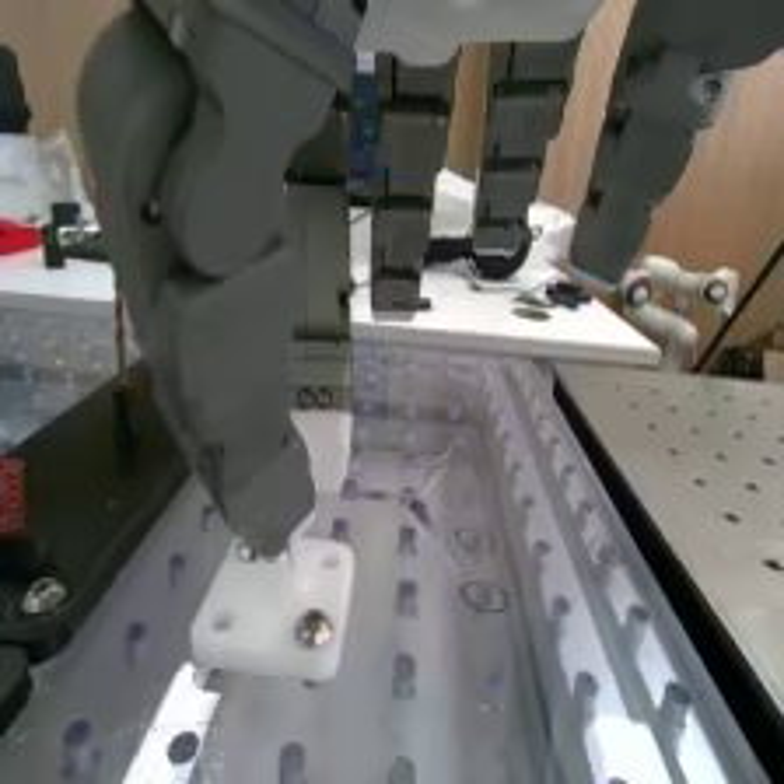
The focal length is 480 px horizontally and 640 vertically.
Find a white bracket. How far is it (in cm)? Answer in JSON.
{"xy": [281, 614], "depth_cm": 13.2}
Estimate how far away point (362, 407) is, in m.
0.263
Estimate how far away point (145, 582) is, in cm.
14.7
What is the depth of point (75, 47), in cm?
239.3
